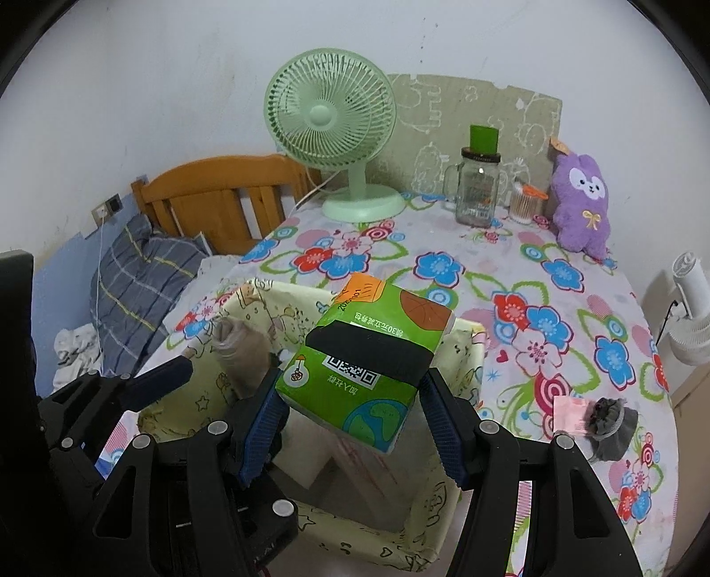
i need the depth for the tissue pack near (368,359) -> ~10.7 cm
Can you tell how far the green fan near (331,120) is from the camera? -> ~33.5 cm
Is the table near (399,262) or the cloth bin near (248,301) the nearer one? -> the cloth bin
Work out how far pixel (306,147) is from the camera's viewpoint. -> ~38.5 cm
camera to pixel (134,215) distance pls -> ~92.4 cm
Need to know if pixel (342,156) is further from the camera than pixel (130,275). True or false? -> false
